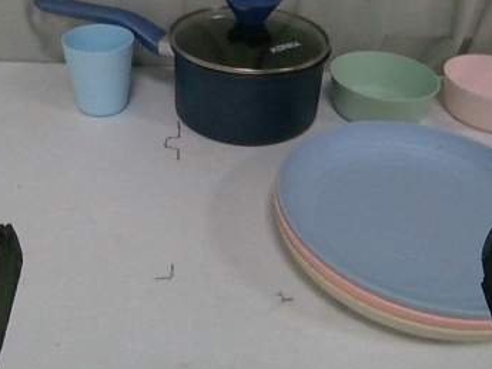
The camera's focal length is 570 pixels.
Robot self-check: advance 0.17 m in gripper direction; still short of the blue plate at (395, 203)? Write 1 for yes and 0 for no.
1
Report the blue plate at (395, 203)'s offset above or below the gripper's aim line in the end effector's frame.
245 mm down
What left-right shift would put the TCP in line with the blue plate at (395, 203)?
171 mm right
